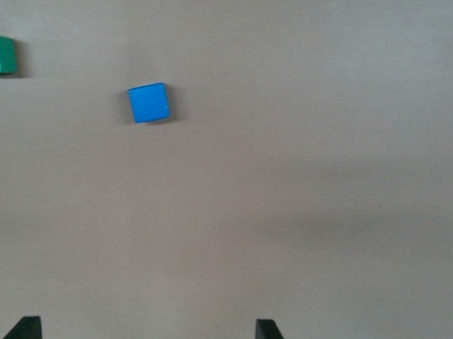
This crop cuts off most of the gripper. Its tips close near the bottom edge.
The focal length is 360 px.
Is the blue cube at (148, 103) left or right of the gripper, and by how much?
0.026 metres to the left.
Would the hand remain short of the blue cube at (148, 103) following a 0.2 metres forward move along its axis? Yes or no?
Yes.
